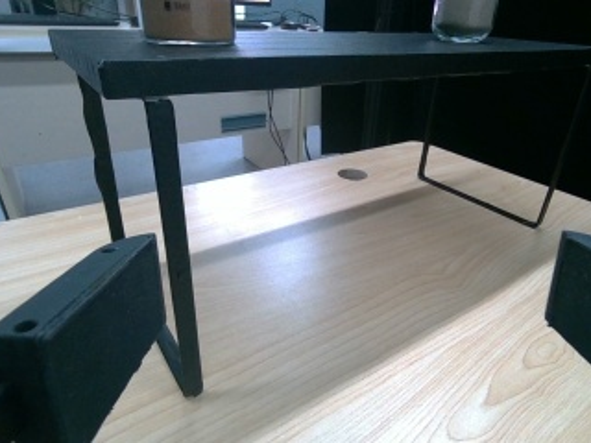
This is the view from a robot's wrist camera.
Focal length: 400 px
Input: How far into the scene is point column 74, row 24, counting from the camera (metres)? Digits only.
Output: 1.527
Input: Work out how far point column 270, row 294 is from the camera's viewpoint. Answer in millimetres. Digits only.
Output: 420
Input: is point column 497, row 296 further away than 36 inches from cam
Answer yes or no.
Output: No.
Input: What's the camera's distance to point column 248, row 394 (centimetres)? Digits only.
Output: 30.6
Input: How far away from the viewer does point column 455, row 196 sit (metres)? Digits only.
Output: 0.685
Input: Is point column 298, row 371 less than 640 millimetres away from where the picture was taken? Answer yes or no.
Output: Yes.
